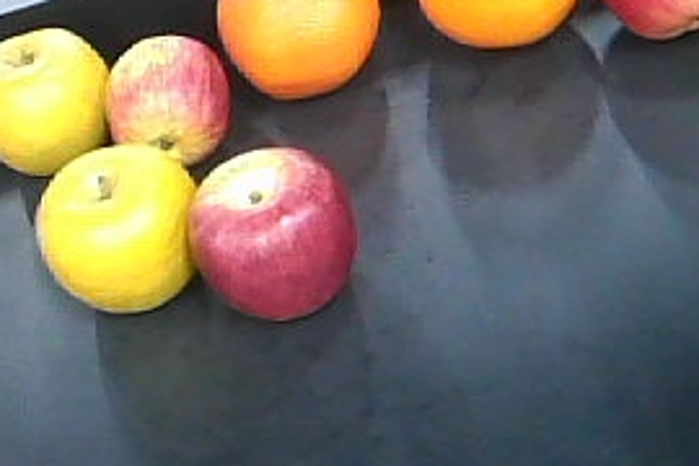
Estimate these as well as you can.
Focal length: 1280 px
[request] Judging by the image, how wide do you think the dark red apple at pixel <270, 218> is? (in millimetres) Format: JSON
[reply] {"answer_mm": 76}
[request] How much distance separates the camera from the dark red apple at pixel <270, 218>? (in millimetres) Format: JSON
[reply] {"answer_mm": 573}
